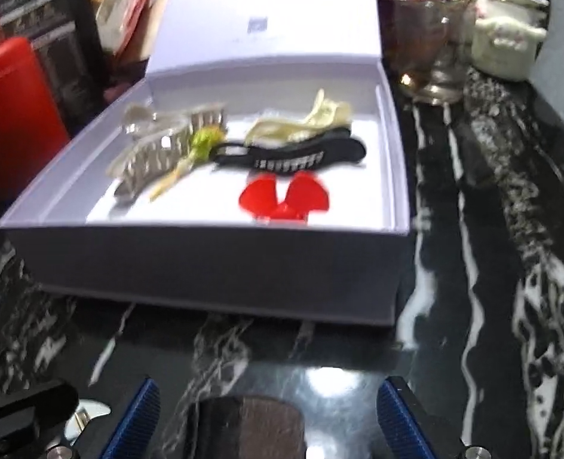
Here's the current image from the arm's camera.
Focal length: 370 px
The range from the camera to point (385, 446) is 4.9 in.
The 3D distance between point (367, 410) and point (135, 152) comes to 8.9 in.
The camera is separated from point (367, 410) by 5.4 in.
From where the picture was taken, point (88, 224) is about 6.2 in away.
From the viewpoint of this photo, point (540, 160) is 10.5 in away.
Point (88, 224) and point (385, 446) are 6.5 in apart.
From the camera's viewpoint, the farther of point (135, 152) and point (425, 382) is point (135, 152).
